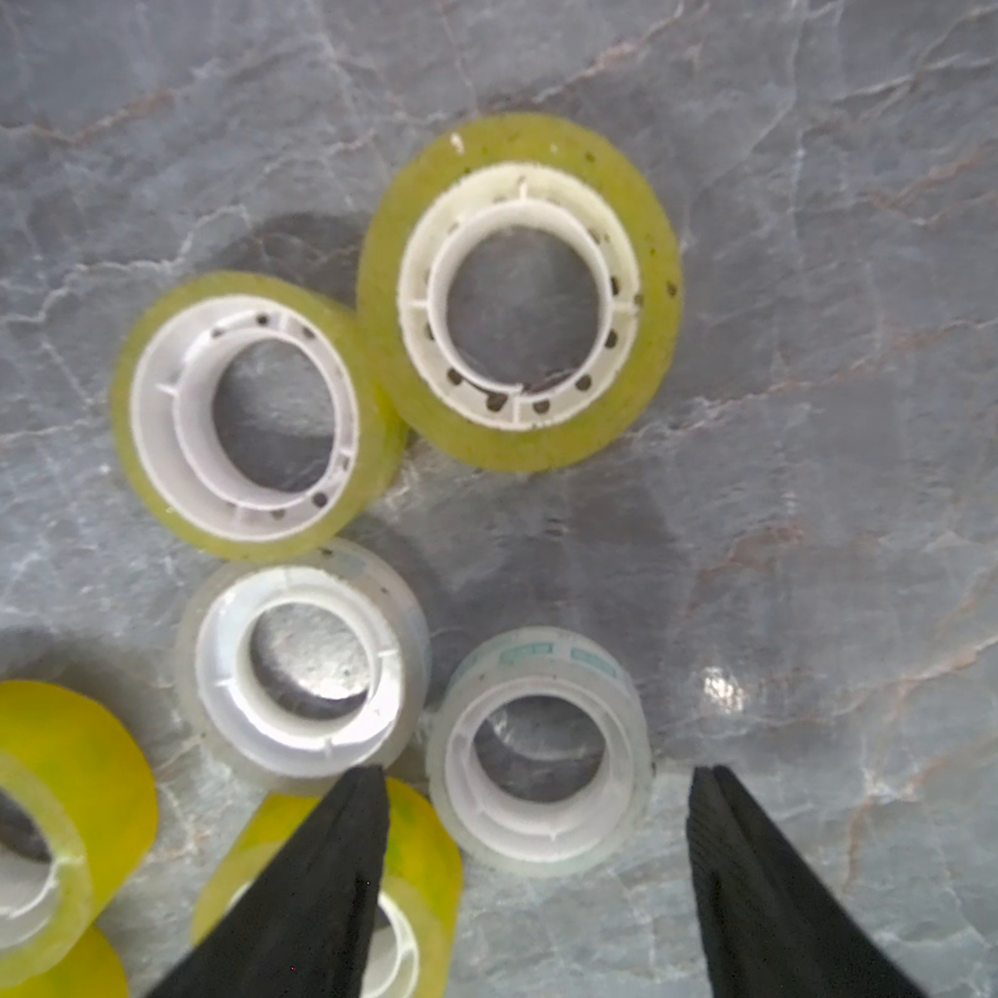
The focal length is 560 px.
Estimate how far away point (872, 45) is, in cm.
9.2
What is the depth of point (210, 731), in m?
0.107
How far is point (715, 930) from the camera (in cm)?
8.5
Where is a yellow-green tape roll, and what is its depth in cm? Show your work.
Position in the image: (514, 171)
Edge pixels: (378, 373), (662, 211)
Apparent size = √((662 - 378)² + (373 - 211)²) = 327 px
Physical size ≈ 4.8 cm
Distance = focal length · physical size / apparent size = 560 · 4.8 / 327 = 8.2 cm
